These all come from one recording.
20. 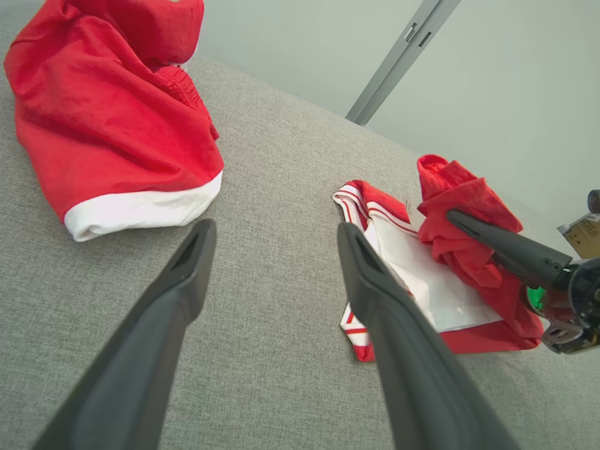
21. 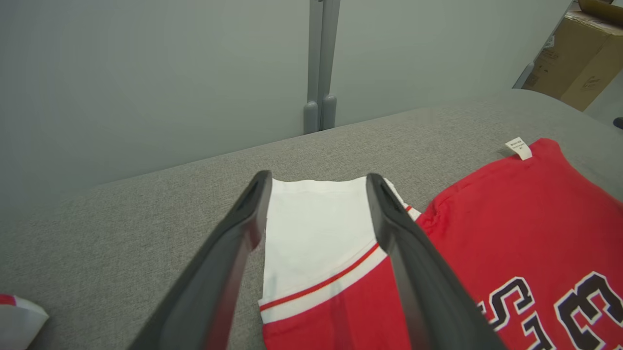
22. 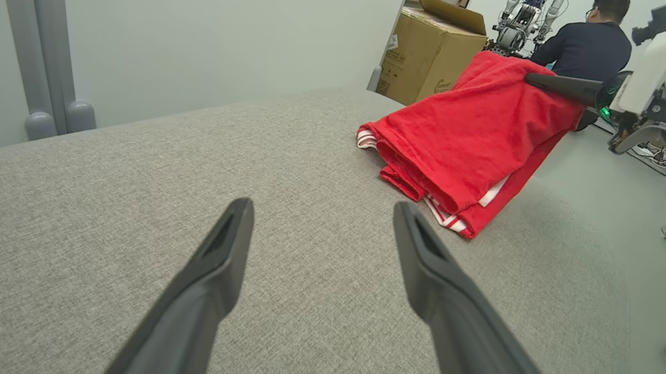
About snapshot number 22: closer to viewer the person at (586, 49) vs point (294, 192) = point (294, 192)
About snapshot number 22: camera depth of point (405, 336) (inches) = 7.9
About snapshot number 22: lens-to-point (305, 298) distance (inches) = 7.8
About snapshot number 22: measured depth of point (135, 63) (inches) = 20.5
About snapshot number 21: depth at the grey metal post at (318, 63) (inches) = 19.6
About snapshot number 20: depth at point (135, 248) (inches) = 7.1
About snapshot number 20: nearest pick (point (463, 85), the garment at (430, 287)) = garment at (430, 287)
